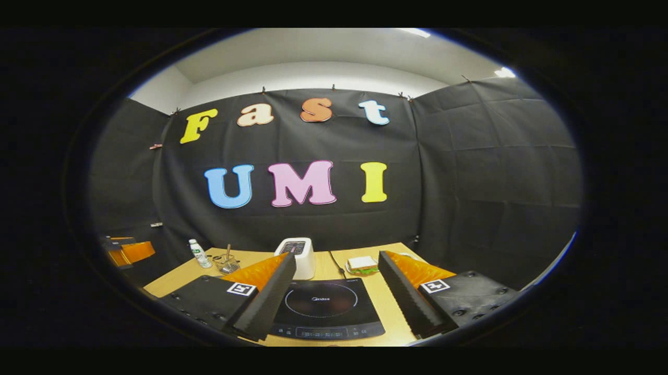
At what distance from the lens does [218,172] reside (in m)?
0.769

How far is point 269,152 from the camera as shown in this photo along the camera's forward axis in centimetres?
80.5

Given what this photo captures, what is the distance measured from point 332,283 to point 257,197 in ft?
2.172

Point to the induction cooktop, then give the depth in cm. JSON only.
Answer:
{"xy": [326, 307], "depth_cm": 32.9}

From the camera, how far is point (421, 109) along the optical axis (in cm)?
76.5

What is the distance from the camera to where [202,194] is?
0.745 m

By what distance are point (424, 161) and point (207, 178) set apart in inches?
55.85

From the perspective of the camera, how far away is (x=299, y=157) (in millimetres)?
823

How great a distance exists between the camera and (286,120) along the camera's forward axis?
2.546ft

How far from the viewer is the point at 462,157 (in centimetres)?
61.3

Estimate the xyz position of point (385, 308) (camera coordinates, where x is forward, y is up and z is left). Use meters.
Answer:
(0.319, -0.354, -0.147)

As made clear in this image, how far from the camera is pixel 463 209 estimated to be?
65.5 centimetres

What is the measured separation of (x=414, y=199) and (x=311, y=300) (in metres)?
0.902

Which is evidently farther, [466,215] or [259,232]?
[259,232]

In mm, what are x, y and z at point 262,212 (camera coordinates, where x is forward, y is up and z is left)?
(845, -84, 418)

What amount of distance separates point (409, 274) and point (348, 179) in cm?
81.0
